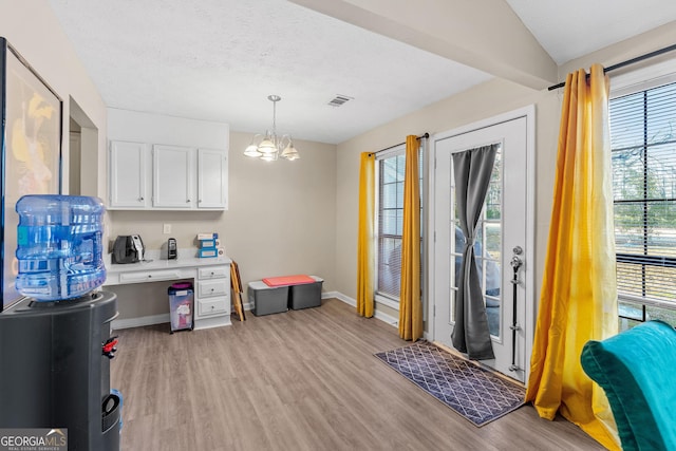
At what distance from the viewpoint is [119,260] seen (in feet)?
12.0

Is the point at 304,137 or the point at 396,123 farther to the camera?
the point at 304,137

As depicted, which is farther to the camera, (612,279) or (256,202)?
(256,202)

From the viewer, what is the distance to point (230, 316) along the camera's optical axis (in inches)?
169

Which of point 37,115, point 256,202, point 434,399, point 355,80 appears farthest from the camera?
point 256,202

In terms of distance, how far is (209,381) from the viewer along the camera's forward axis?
2672mm

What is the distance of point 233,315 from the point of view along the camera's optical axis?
14.4ft

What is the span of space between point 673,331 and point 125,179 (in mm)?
4542

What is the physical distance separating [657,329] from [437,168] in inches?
96.5

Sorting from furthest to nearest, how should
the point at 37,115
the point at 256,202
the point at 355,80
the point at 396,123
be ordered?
the point at 256,202
the point at 396,123
the point at 355,80
the point at 37,115

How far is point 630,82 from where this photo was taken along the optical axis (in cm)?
203

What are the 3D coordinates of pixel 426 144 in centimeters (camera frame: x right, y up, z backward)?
(97, 90, -353)

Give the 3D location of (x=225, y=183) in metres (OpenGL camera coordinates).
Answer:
(-1.48, 0.56, -4.21)

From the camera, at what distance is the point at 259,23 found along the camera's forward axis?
2.03m

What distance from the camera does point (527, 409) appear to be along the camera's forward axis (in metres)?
2.30

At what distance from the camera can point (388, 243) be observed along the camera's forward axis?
14.3 feet

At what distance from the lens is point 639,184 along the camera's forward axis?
205cm

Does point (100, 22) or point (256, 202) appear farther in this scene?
point (256, 202)

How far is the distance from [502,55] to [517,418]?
94.6 inches

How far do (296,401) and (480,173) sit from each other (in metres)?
2.45

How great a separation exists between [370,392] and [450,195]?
1976 mm

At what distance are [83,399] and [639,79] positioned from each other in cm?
323

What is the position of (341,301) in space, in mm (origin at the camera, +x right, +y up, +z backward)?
(60, -1227, -5160)
